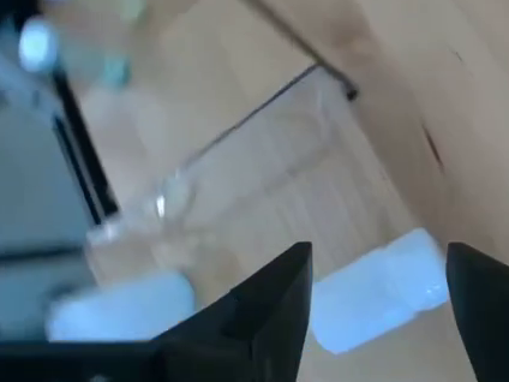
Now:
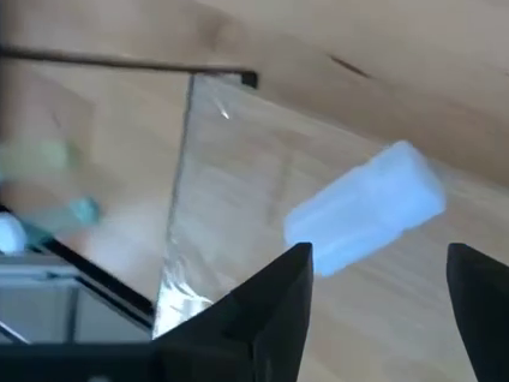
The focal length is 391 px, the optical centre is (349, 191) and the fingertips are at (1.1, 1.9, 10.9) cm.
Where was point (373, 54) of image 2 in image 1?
[458, 153]
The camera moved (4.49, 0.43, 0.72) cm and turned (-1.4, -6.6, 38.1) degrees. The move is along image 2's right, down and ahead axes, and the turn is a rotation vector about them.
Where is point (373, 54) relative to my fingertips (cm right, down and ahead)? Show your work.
Same point in image 1: (458, 153)
Lens distortion: small
Without the rotation = (458, 153) rotated by (1.4, 6.6, -38.1) degrees = (453, 66)
Disparity in x = 453 - 373 = 80 px
Pixels from centre = 453 - 349 = 104 px
Depth = (focal length · move right - pixels from centre · move ahead) / disparity = (391 · 4.49 - 104 · 0.72) / 80 = (1755.59 - 74.88) / 80 = 1680.71 / 80 = 21.0 cm
Right of the camera = (x - centre x) · depth / focal length = (373 - 349) · 21.0 / 391 = 1.3 cm
Down from the camera = (y - centre y) · depth / focal length = (54 - 191) · 21.0 / 391 = -7.4 cm
Offset = (right, down, depth) - fingertips = (1.3, -7.4, 21.0) - (1.1, 1.9, 10.9) = (0.2, -9.3, 10.1) cm
Would closing now pinch that exact spot? no
